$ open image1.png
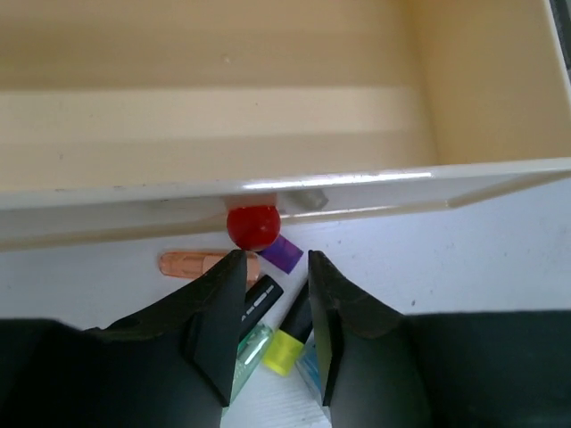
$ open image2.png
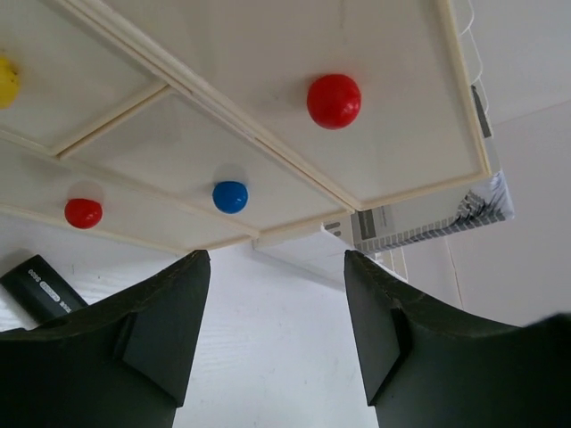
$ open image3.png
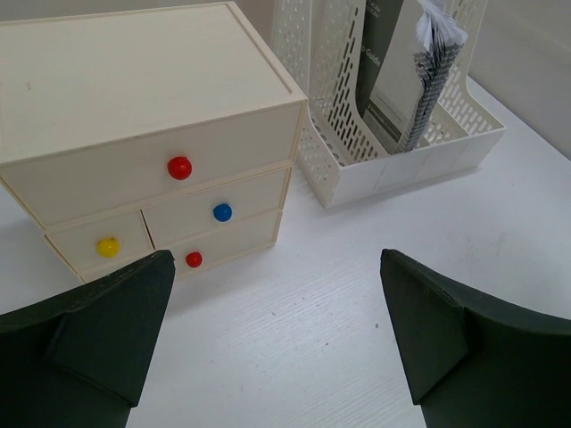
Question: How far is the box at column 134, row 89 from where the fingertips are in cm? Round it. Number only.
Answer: 20

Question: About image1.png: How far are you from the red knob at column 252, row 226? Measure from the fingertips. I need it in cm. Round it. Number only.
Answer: 3

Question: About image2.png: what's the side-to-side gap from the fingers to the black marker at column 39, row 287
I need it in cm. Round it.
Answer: left 13

